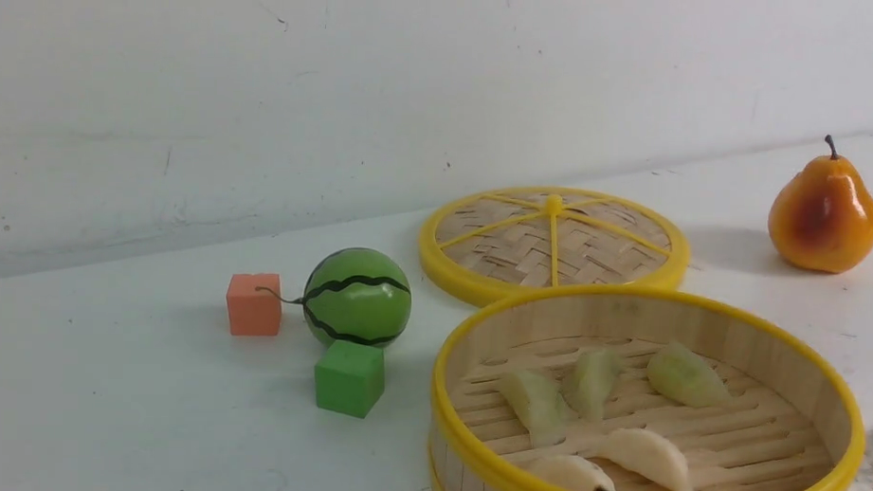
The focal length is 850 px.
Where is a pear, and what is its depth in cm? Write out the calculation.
Location: (826, 211)
Edge pixels: (788, 182), (871, 250)
Size in pixels = √((871 - 788)² + (250 - 182)²) = 107 px
Real size ≈ 7.9 cm
Distance = focal length × real size / size in pixels = 850 × 7.9 / 107 = 62.8 cm
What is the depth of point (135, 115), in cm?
72.3
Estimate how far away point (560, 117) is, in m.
0.841
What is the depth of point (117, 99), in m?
0.712
